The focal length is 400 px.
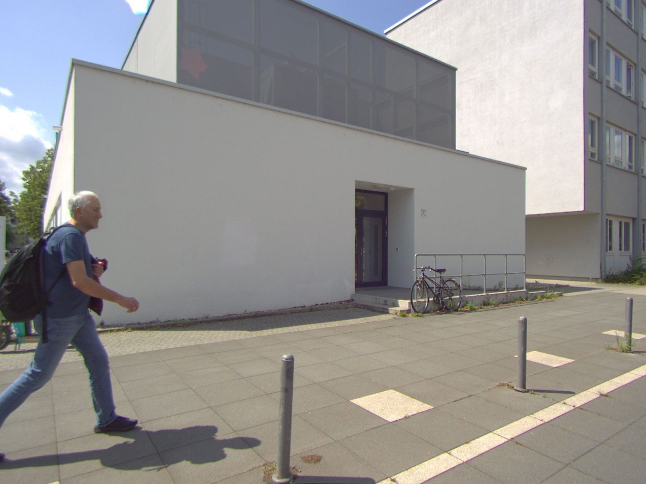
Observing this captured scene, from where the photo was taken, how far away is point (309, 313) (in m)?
8.24

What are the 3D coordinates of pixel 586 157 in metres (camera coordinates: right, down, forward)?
(11.85, -3.68, 18.18)

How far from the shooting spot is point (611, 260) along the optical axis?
803 inches

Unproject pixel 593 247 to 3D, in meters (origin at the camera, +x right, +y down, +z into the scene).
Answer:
(12.62, 0.24, 18.80)

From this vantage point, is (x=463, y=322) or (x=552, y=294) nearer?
(x=463, y=322)

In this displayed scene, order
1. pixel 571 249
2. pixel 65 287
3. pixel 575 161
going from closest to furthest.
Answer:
1. pixel 65 287
2. pixel 575 161
3. pixel 571 249

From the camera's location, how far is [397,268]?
475 inches

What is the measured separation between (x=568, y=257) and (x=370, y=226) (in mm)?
12309

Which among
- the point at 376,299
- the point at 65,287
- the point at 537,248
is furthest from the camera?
the point at 537,248

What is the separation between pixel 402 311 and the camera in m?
8.44

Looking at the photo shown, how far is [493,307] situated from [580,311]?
1.94 meters

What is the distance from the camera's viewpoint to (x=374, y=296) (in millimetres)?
9443

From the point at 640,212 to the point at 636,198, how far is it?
3.13 feet

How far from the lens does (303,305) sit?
8.89 meters

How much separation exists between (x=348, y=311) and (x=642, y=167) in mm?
23095

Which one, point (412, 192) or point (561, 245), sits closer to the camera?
point (412, 192)

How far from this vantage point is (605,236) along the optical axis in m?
20.0

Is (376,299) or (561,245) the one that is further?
(561,245)

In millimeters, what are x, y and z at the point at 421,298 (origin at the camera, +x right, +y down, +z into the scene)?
(2192, 1210, 8888)

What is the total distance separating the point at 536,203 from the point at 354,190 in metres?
11.2

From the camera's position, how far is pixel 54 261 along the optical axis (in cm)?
261

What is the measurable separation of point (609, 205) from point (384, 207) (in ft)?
46.4

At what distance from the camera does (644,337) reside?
6665 millimetres
